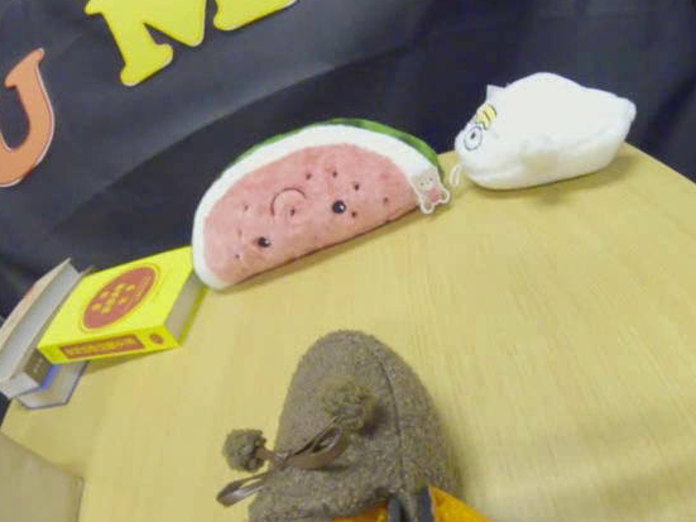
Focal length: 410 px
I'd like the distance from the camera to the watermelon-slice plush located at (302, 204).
41.6 cm
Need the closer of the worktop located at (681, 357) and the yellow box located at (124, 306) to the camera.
the worktop
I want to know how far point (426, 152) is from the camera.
42.8 cm
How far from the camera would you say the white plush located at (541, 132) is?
34.0 cm
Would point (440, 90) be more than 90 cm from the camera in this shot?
no
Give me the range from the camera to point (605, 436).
16.2 cm
